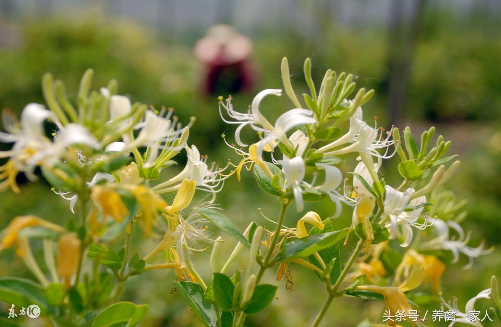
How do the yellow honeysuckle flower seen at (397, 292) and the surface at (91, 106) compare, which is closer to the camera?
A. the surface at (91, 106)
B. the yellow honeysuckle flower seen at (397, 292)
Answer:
A
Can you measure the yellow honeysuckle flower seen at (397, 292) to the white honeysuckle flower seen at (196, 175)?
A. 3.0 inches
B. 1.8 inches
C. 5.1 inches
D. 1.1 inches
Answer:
C
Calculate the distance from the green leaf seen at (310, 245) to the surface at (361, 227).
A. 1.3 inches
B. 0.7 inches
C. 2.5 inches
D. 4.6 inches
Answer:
A
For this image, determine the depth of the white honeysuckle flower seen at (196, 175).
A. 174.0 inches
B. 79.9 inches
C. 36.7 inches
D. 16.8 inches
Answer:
D
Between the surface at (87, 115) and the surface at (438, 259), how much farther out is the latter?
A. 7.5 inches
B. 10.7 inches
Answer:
B
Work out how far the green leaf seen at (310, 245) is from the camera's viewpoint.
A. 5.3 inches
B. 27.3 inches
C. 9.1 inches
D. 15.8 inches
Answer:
D
